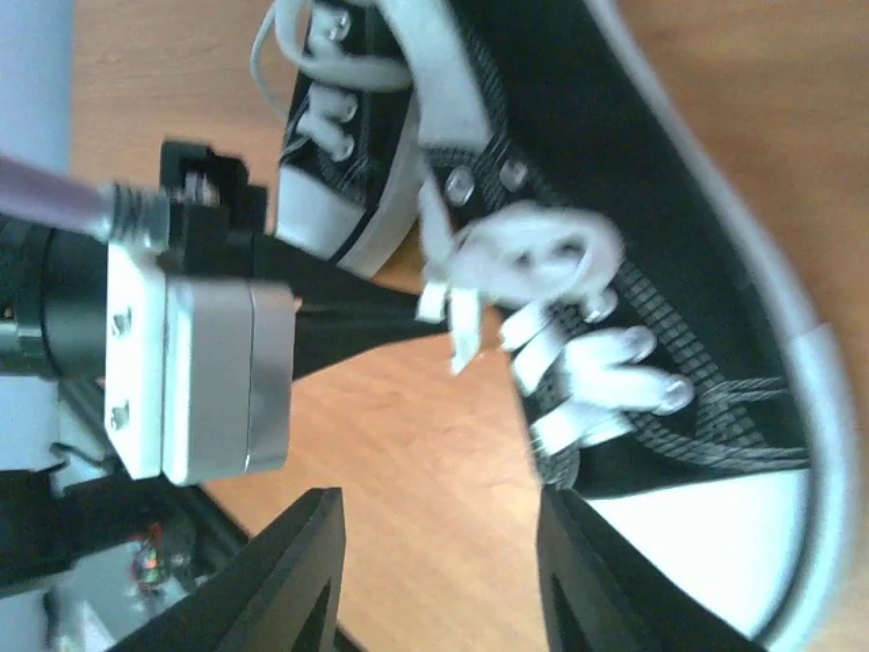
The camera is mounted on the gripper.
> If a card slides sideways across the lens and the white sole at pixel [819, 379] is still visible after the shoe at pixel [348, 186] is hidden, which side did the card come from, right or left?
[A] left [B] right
[A] left
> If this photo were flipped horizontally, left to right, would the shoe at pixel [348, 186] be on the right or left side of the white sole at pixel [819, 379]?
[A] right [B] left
[A] right
